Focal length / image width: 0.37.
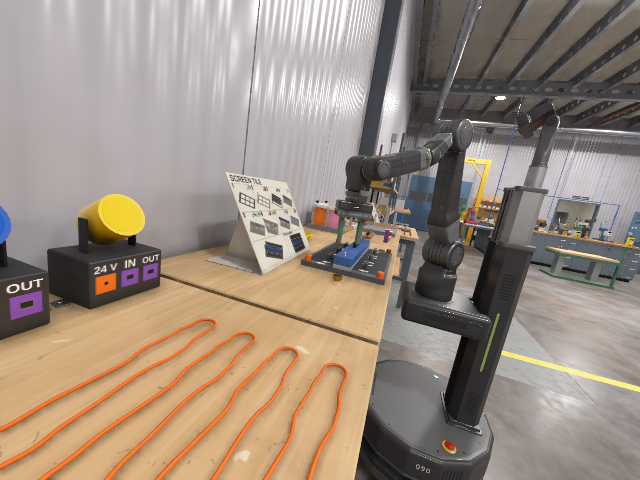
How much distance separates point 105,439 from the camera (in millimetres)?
243

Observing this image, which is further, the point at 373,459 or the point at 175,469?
the point at 373,459

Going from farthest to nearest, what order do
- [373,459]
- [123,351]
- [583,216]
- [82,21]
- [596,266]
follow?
[583,216]
[596,266]
[373,459]
[82,21]
[123,351]

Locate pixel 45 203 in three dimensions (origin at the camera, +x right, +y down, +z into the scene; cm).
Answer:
(-50.6, -6.7, 47.9)

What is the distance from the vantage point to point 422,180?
11.17m

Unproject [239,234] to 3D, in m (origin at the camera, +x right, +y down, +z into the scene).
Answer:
(-0.255, -0.017, 0.823)

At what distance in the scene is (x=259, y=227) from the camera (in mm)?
786

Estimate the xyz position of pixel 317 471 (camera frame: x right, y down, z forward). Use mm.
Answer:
(-2, 218, 245)

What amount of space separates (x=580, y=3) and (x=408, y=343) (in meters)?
6.48

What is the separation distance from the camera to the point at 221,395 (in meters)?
0.31

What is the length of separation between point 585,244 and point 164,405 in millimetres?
9409

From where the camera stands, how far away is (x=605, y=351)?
2.48 m

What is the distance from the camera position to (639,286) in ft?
20.53

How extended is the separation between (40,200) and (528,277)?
6.80 meters

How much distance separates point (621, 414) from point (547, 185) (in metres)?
11.15

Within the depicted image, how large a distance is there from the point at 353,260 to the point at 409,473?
0.78 meters

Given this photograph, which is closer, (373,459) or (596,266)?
(373,459)

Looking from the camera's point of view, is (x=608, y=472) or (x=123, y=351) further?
(x=608, y=472)

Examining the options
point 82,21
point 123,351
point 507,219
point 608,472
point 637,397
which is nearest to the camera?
point 123,351

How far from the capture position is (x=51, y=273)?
1.500 ft

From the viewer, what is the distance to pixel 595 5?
4728 mm

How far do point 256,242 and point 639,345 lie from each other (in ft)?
13.88

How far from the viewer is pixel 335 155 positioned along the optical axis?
84.13 inches
